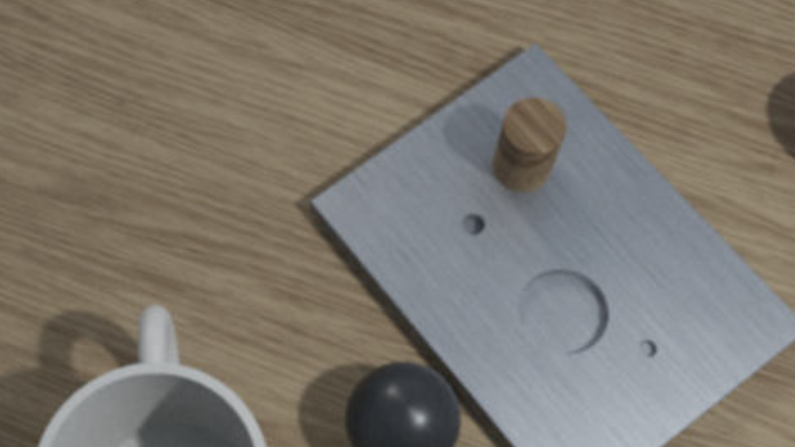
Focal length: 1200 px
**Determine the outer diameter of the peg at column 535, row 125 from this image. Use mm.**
24 mm

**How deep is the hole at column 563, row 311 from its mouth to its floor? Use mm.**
6 mm

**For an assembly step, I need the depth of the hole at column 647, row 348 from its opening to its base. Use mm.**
4 mm

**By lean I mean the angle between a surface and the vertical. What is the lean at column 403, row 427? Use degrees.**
68°

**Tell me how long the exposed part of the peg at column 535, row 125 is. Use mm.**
35 mm

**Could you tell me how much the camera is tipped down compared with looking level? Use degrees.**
67°

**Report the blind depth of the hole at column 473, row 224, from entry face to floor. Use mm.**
6 mm

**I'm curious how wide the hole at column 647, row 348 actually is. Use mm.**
7 mm

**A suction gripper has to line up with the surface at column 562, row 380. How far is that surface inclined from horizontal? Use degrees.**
0°

